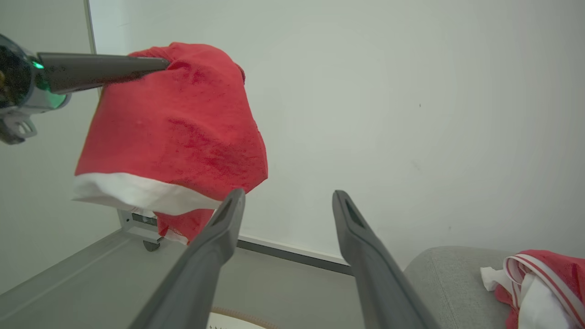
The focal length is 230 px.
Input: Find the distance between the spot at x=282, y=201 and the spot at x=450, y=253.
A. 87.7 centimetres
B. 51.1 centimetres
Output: B
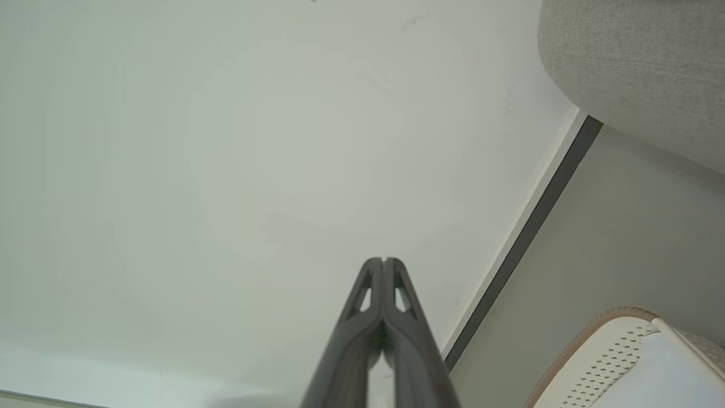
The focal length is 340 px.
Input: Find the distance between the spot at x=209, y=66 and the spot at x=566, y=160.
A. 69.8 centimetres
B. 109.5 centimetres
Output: A
